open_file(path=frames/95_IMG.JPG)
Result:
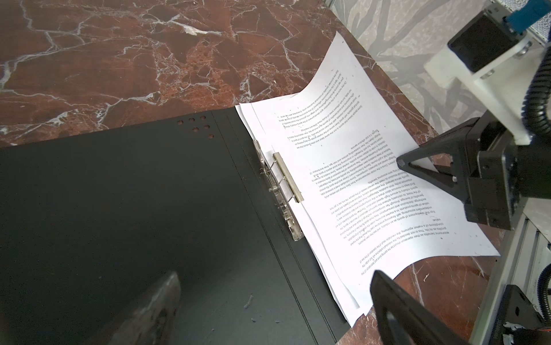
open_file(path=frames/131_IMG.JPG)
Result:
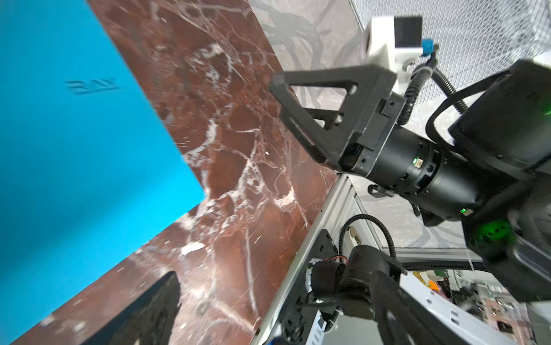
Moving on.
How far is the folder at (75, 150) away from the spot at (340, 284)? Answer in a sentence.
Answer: That's roughly 35.8 cm.
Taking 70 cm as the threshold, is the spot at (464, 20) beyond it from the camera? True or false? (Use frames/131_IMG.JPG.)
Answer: false
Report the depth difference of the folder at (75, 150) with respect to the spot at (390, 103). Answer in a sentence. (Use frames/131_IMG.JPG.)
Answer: The gap is 3.7 cm.
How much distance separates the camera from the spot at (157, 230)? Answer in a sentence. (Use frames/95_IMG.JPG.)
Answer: The spot at (157, 230) sits about 19.7 cm away.
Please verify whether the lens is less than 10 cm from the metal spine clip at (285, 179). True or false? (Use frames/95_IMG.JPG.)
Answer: false
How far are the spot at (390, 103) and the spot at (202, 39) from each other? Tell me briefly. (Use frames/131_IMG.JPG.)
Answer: Somewhere around 32.6 cm.
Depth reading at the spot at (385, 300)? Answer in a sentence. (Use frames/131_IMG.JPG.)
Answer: It's 8.1 cm away.
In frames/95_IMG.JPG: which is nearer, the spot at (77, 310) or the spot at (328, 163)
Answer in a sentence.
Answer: It's the spot at (77, 310).
